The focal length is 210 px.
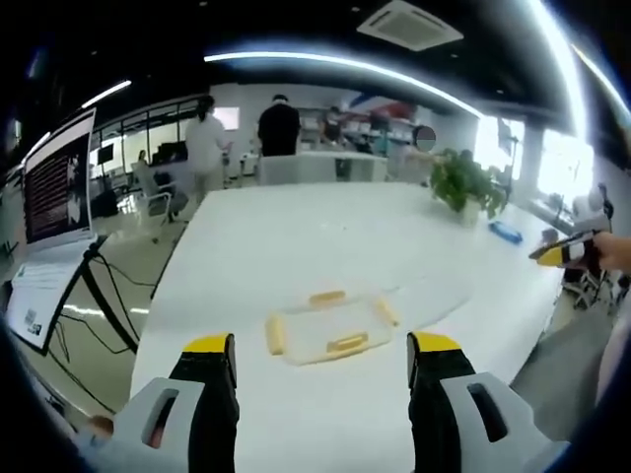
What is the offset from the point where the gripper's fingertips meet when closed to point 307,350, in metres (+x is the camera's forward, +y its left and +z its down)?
(0.150, 0.019, 0.115)

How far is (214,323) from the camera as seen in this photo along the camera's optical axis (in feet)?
0.977

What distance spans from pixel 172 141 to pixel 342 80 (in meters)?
4.309

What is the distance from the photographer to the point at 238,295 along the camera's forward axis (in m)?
0.366

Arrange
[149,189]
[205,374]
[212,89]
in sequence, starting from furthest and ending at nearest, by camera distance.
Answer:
[212,89] → [149,189] → [205,374]

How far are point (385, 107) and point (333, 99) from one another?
131.1 centimetres

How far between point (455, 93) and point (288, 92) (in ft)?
12.929

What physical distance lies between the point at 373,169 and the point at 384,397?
3.347 metres

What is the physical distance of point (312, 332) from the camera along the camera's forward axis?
1.000 ft

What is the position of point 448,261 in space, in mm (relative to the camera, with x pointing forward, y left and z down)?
(494, -342, 67)

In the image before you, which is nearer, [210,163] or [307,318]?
[307,318]

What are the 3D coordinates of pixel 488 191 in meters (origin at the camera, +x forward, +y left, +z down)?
(0.664, -0.703, -0.190)

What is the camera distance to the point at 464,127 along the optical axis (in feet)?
13.239

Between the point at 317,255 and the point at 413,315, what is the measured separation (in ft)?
0.862

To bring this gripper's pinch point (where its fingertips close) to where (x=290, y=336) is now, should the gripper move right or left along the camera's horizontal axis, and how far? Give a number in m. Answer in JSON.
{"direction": "left", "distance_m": 0.046}

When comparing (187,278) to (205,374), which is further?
(187,278)

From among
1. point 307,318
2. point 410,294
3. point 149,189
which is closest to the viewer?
point 307,318

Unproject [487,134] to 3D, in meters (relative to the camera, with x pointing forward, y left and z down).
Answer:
(3.556, -4.160, -2.568)

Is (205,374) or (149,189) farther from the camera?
(149,189)

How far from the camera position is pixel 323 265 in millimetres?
470

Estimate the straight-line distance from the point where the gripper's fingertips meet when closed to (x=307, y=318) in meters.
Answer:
0.225

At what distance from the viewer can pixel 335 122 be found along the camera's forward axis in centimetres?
389.2

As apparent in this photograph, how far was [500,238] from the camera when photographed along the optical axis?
0.644 m

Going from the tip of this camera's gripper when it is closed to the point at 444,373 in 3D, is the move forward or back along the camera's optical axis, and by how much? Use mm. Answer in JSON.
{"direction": "back", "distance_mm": 63}

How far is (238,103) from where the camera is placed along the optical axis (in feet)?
12.308

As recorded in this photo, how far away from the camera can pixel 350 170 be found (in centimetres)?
362.1

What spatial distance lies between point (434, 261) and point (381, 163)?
2898 millimetres
